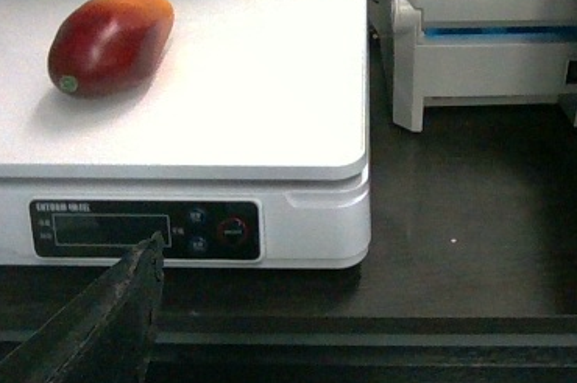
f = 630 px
Operator: Must the jaws be moved left so they line up with the white-and-blue printer? Yes or no?
Robot: no
Operator: How far does the hand need to go straight ahead to be even with the white-and-blue printer in centimeters? Just the number.
Robot: 38.5
